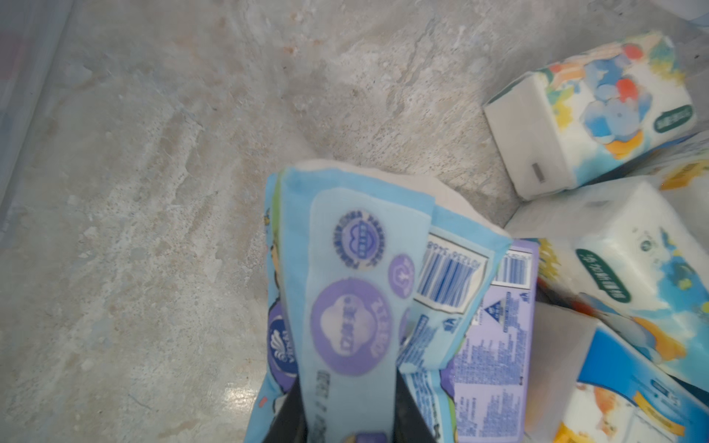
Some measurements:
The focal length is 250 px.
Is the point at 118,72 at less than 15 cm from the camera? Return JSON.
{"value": false}
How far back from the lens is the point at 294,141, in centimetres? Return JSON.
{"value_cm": 20.5}
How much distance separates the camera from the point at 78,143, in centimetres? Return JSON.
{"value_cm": 18.1}
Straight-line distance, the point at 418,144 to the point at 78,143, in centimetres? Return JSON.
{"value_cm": 26.3}
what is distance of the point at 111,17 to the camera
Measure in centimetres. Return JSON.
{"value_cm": 18.7}
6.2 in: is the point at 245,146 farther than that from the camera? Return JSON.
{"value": true}
